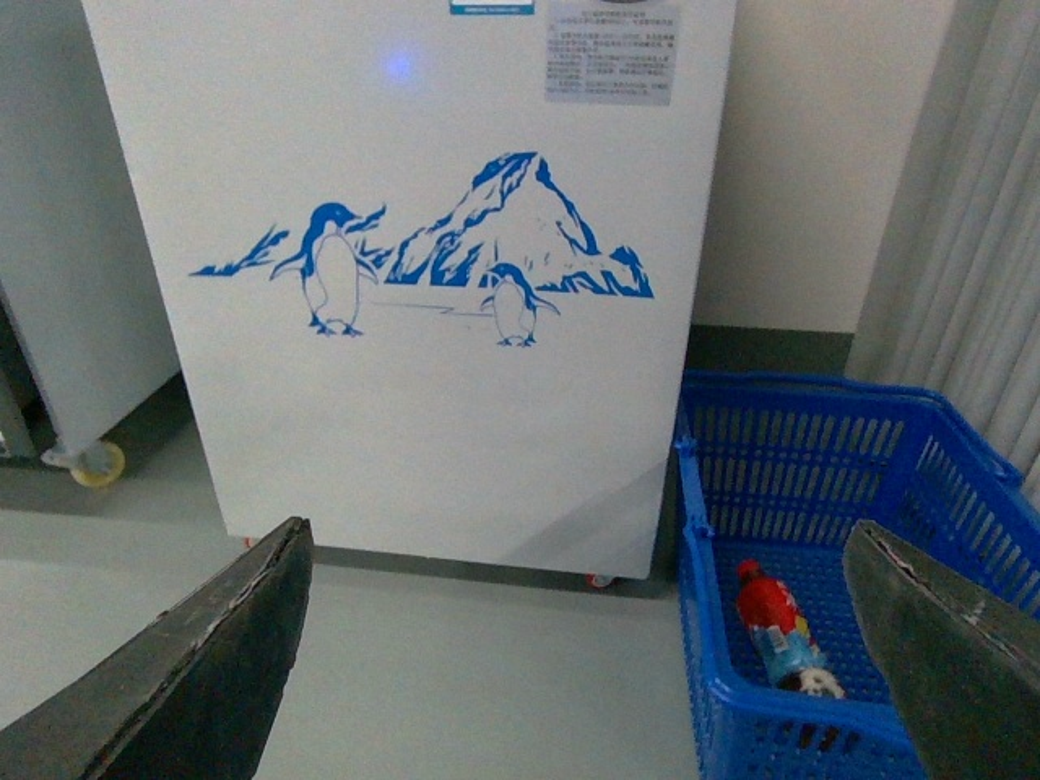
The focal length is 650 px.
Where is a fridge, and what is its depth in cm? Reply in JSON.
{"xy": [424, 212], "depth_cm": 58.5}
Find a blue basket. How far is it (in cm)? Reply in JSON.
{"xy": [788, 459], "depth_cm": 83.7}
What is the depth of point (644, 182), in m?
0.55
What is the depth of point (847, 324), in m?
1.06
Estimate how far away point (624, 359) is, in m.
0.64
